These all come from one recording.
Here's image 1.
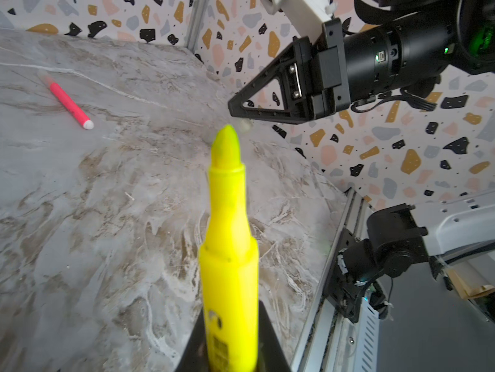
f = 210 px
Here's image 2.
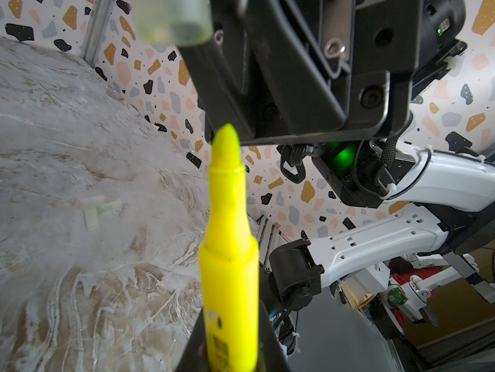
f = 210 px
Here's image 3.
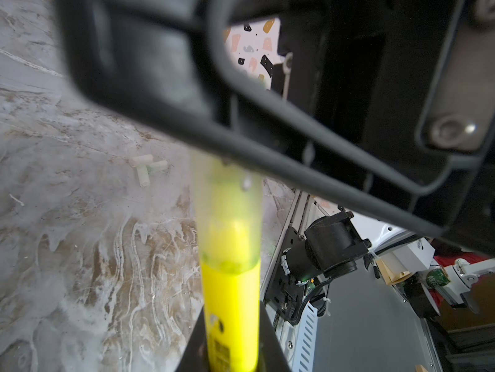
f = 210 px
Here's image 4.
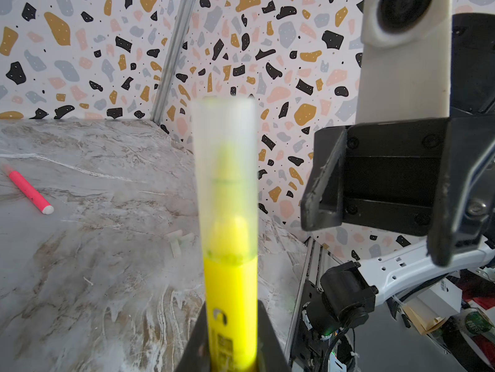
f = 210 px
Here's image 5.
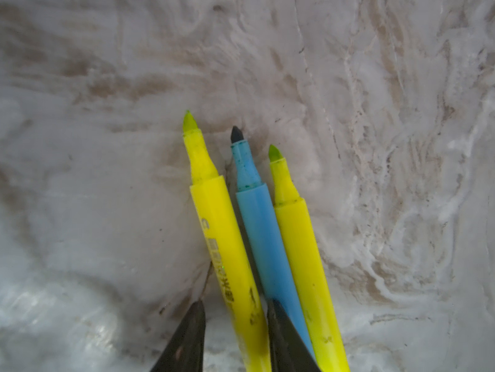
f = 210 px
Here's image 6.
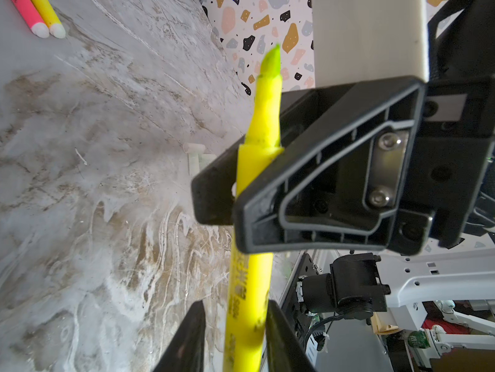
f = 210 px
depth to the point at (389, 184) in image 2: 7.8 inches
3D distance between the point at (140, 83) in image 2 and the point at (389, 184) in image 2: 28.4 inches
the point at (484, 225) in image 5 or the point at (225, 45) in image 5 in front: The point at (225, 45) in image 5
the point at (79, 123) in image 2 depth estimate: 16.5 inches
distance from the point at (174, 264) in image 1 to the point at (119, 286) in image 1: 2.6 inches
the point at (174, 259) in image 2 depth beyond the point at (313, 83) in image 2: 11.2 inches
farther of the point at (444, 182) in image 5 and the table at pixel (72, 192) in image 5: The point at (444, 182) in image 5
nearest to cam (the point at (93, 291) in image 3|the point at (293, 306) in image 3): The point at (93, 291) in image 3
